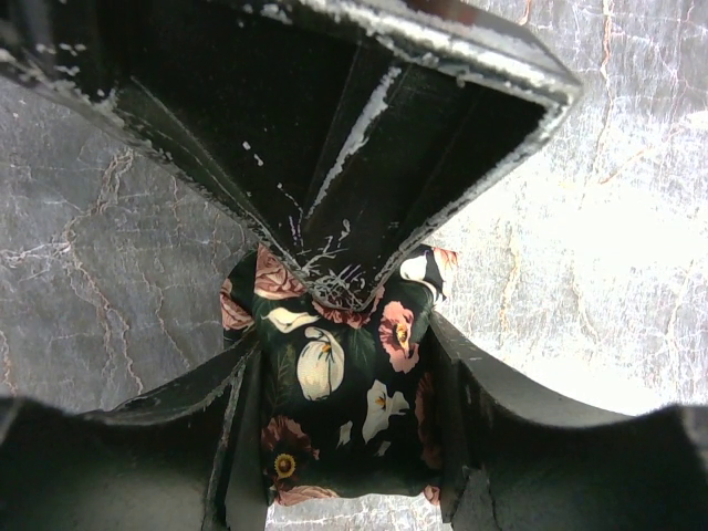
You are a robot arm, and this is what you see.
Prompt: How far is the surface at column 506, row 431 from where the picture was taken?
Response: 61 millimetres.

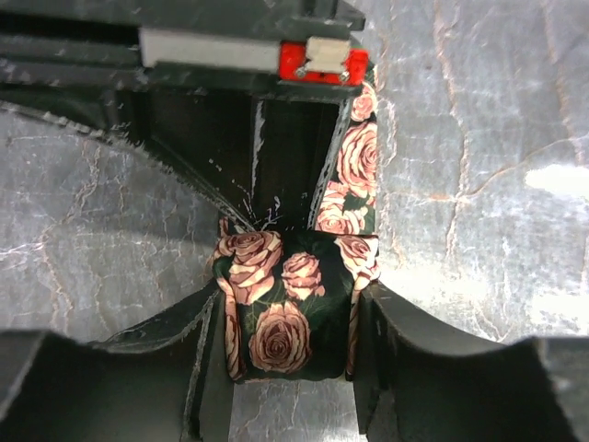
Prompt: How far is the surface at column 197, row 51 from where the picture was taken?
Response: 77 millimetres.

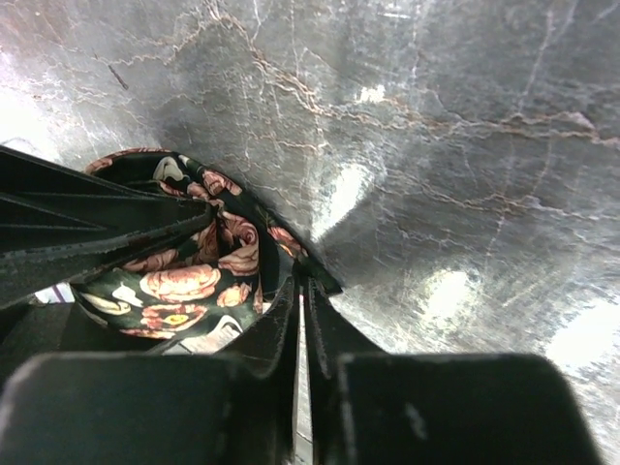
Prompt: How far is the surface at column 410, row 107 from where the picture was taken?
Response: 83 millimetres.

